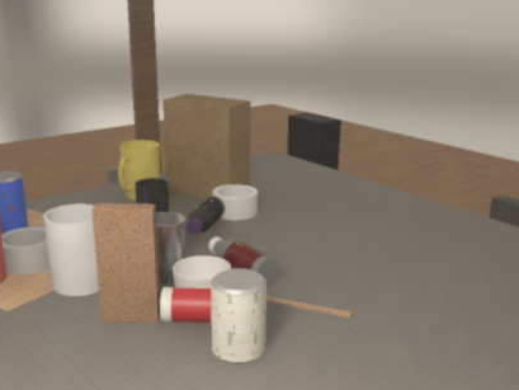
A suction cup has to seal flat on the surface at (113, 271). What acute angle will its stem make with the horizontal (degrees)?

0 degrees

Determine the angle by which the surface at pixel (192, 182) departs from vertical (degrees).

0 degrees

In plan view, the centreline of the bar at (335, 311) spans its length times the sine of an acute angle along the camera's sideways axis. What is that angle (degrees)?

70 degrees

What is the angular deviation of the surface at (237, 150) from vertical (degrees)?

0 degrees

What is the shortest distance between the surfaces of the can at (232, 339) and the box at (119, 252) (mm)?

105 mm

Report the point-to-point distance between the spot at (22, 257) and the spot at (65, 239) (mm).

145 mm

